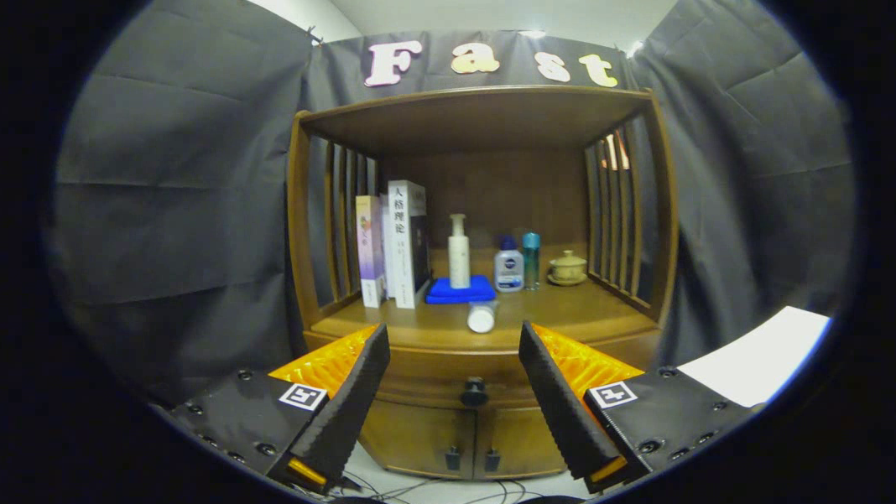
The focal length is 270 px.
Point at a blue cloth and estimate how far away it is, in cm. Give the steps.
Position in the image: (445, 294)
Edge pixels: (429, 292), (492, 287)
Span in pixels = sqrt((492 - 429)^2 + (292 - 287)^2) = 63 px
Real span ≈ 12.7 cm
Distance = focal length * real span / span in pixels = 270 * 12.7 / 63 = 54.4 cm
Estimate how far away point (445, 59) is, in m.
1.157
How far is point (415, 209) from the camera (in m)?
0.539
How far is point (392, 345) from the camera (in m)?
0.337
